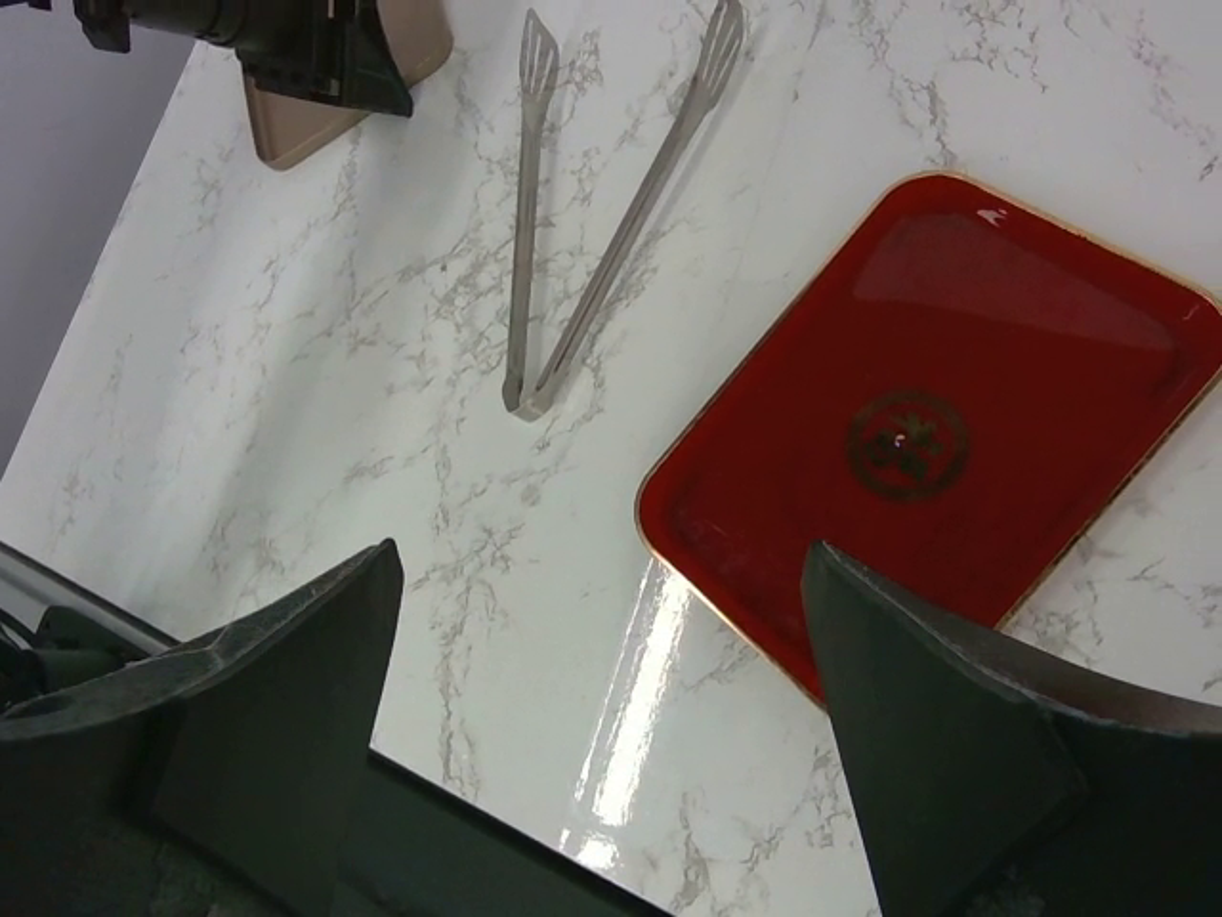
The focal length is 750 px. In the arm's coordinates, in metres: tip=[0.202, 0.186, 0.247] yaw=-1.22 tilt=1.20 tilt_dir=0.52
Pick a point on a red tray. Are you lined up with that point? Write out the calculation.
Red tray: pixel (978, 371)
Spot straight below the gripper: (796, 637)
Error right in the image ≈ 0.096 m
Error up in the image ≈ 0.120 m
Image right, in the arm's axes = (cos(yaw), sin(yaw)) = (cos(-1.22), sin(-1.22)) = (0.344, -0.939)
Image up, in the arm's axes = (-sin(yaw), cos(yaw)) = (0.939, 0.344)
Move = error right · image right + error up · image up = 0.096 · (0.344, -0.939) + 0.120 · (0.939, 0.344) = (0.146, -0.049) m
New position = tip + move = (0.202, 0.186) + (0.146, -0.049) = (0.348, 0.137) m
Length of the move = √(0.146² + (-0.049)²) = 0.154 m
Lined up (within 0.02 m)? 0.154 ≥ 0.02, so no
